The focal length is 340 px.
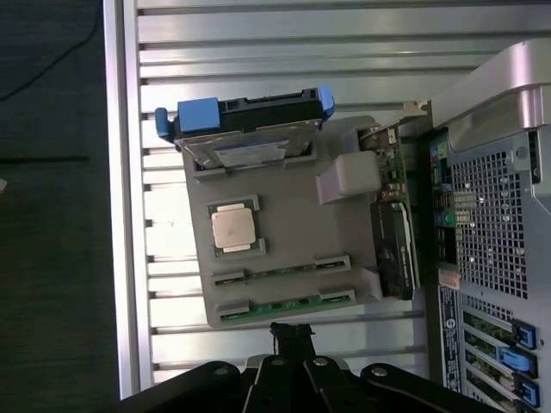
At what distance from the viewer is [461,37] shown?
1.292ft

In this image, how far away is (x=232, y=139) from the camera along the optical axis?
0.24 meters

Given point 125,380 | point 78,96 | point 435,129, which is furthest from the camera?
point 78,96

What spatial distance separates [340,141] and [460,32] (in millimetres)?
197

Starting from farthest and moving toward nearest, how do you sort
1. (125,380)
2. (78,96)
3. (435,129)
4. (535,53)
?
(78,96), (125,380), (435,129), (535,53)

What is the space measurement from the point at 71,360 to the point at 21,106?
930mm

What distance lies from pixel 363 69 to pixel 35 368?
1.43 metres

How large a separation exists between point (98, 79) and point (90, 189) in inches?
15.82

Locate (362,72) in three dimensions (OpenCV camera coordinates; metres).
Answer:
(0.101, -0.159, 0.389)

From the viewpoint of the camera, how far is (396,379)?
0.316 ft

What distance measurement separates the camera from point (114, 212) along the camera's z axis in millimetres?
376

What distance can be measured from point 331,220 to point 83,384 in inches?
48.73

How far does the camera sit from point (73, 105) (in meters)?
1.22

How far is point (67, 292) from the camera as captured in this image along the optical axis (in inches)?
46.85

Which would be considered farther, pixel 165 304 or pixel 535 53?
pixel 165 304

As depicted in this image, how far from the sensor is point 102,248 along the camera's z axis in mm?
1195

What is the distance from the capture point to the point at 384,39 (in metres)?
0.39

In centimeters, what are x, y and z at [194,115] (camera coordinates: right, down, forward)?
(-5.3, -6.2, 22.2)

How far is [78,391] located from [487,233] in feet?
4.55

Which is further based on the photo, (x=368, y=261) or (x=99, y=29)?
(x=99, y=29)

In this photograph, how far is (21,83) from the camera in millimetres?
1224

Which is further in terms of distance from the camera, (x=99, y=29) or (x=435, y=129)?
(x=99, y=29)

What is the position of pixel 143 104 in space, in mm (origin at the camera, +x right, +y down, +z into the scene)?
(-149, -120, 381)
